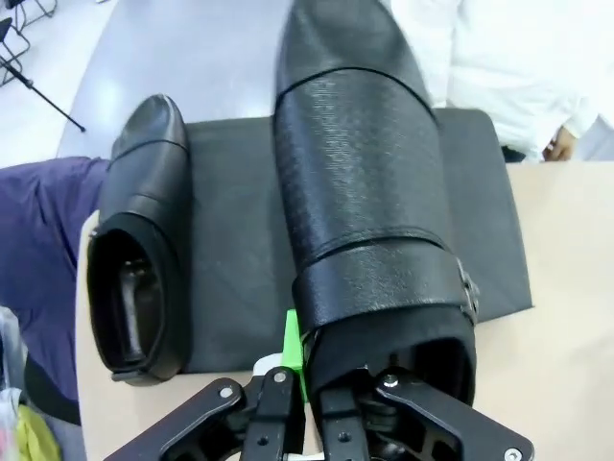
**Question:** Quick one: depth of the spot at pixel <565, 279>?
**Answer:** 42.3 cm

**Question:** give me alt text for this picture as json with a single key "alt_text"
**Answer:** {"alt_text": "a robot gripper holding a black shoe above a table, with a matching shoe resting beside a dark mat"}

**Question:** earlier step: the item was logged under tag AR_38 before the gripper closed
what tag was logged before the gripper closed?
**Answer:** the tag logged was AR_38.

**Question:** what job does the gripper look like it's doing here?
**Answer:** picking up or placing a shoe

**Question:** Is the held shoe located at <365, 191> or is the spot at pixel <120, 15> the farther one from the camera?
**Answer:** the spot at pixel <120, 15>

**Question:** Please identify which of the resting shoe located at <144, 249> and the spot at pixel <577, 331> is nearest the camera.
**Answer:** the resting shoe located at <144, 249>

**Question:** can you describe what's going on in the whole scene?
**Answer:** a black gripper is holding a shiny black shoe with a strap over a light table. a similar shoe sits on the left, by a flat dark mat or board. there's purple fabric at the left edge and someone or something in white cloth at the top right.

